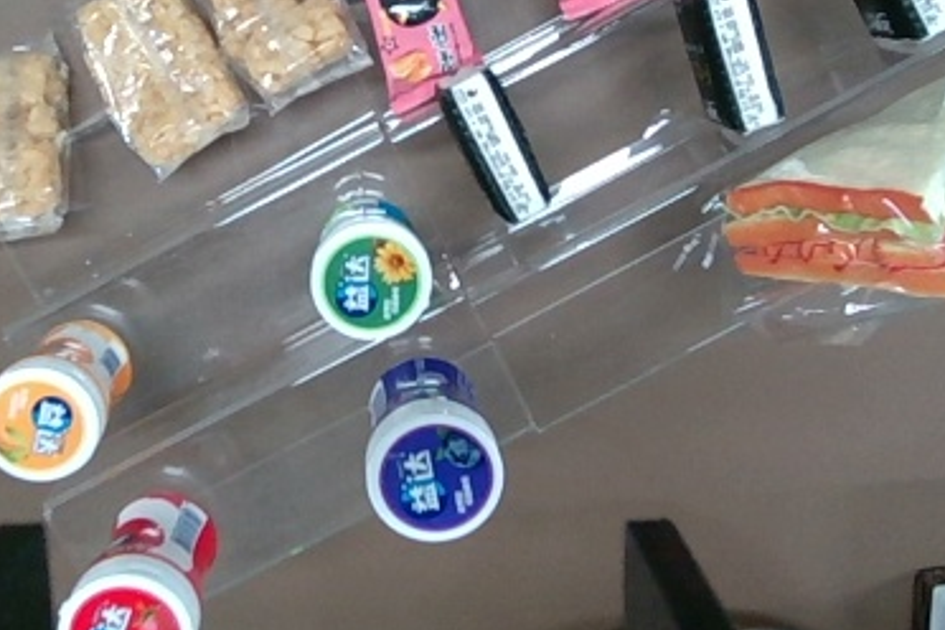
From the wrist cam's viewpoint, getting the tool on the sandwich means going up.
The approach-axis offset between the TCP and the sandwich is 222 millimetres.
The left/right gap between the gripper fingers and the sandwich measures 197 millimetres to the right.
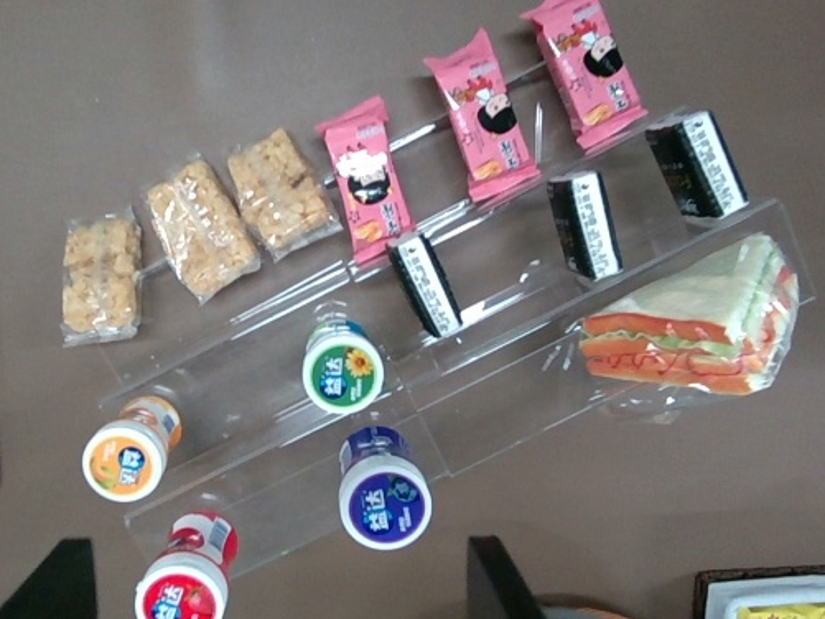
From the wrist cam's viewpoint, getting the tool on the sandwich located at (708, 328) means going up.
The approach-axis offset between the TCP and the sandwich located at (708, 328) is 202 millimetres.
The left/right gap between the gripper fingers and the sandwich located at (708, 328) measures 222 millimetres to the right.
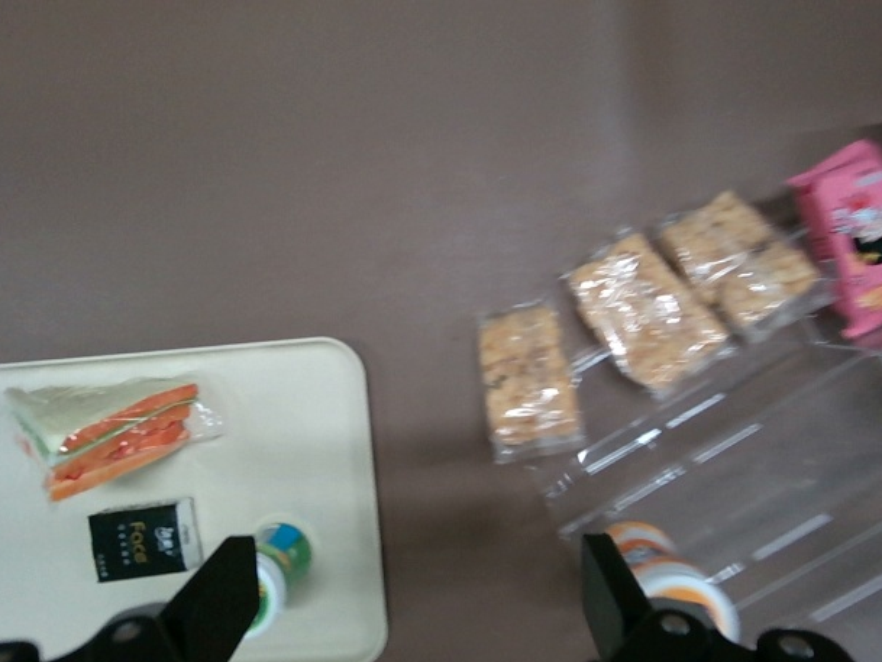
The approach-axis offset between the TCP and the tray located at (290, 459) is 286 millimetres.
The left/right gap between the gripper fingers and the tray located at (290, 459) measures 128 millimetres to the left.
